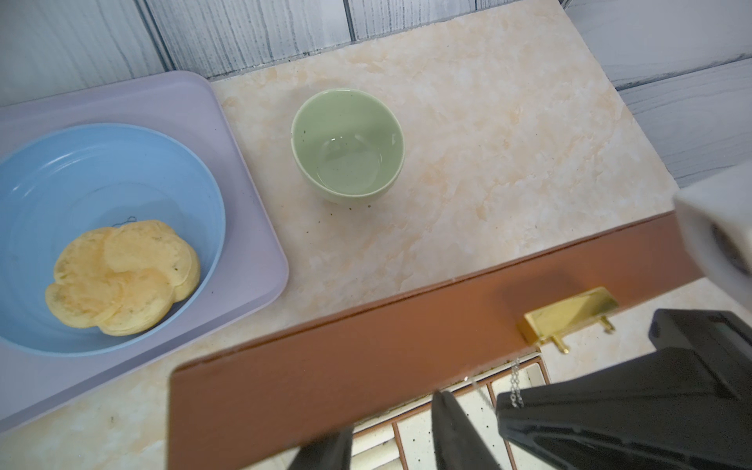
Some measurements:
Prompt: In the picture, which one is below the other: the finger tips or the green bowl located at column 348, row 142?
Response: The finger tips

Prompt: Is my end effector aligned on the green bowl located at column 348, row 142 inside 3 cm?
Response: No

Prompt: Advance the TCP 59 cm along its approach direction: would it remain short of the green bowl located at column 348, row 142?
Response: No

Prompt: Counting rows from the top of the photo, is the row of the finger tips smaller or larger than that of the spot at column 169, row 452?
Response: Smaller

